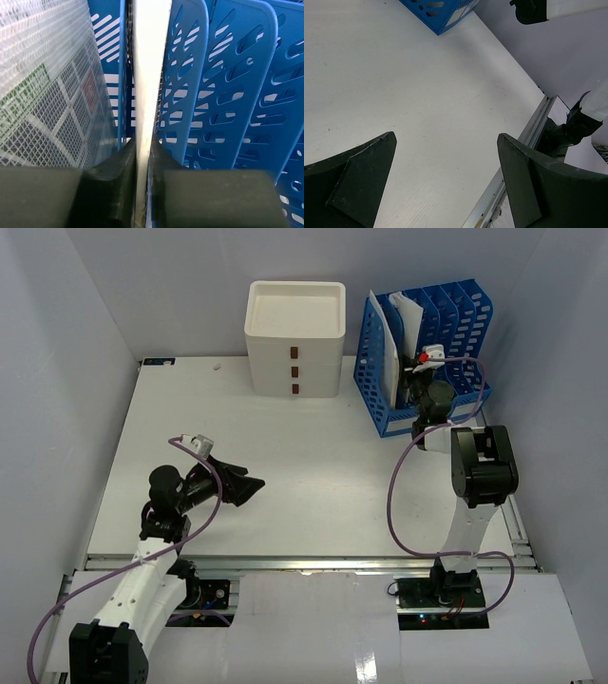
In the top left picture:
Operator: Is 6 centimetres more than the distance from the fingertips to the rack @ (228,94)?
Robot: nope
